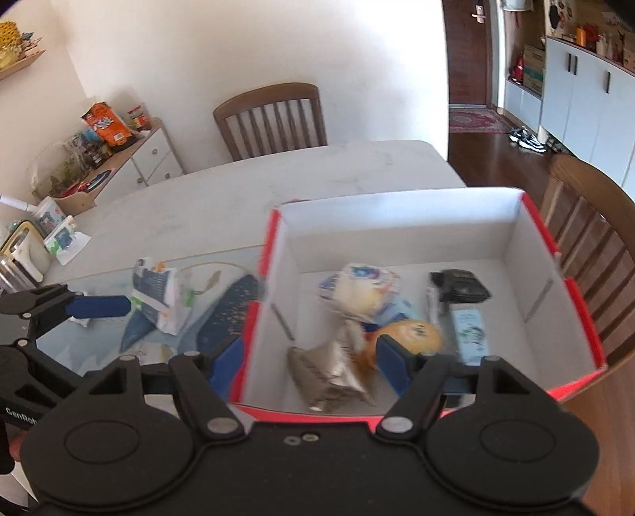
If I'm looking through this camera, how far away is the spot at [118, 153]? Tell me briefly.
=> 0.994 m.
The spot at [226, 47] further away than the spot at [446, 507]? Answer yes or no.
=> Yes
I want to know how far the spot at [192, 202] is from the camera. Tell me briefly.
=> 0.569 m or so.
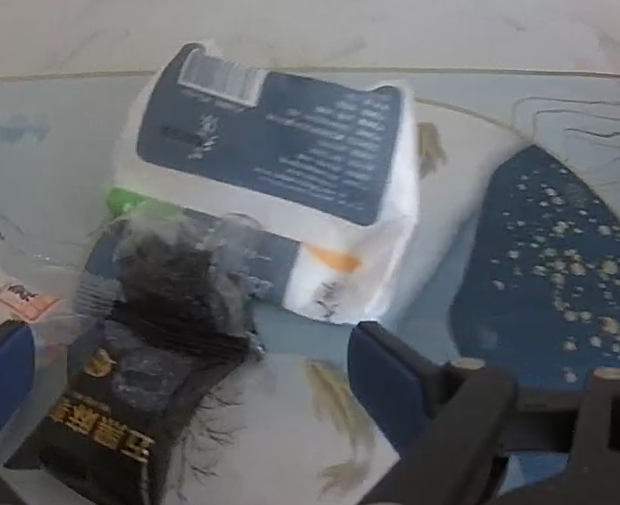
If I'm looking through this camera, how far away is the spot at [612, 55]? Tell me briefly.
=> 0.353 m.
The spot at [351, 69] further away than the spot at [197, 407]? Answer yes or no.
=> Yes
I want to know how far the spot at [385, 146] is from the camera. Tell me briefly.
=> 0.216 m or so.
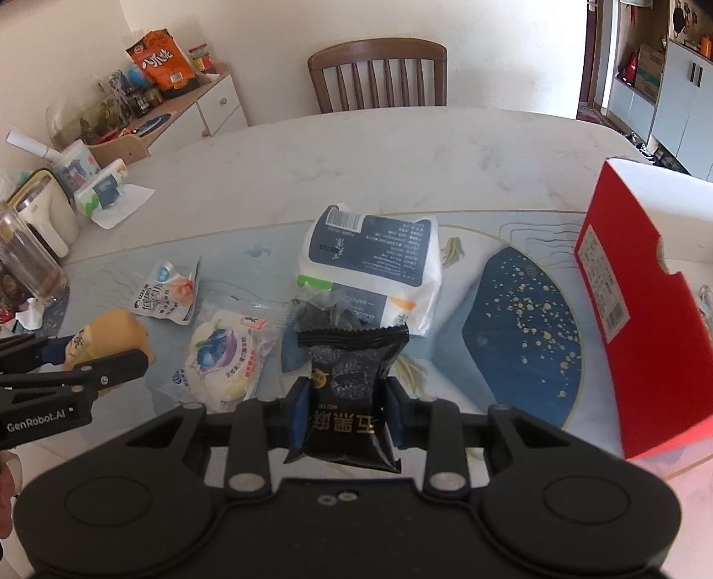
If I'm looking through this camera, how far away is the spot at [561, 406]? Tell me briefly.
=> 0.201 m.
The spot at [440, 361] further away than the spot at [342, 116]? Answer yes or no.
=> No
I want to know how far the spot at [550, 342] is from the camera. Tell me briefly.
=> 0.233 m or so.
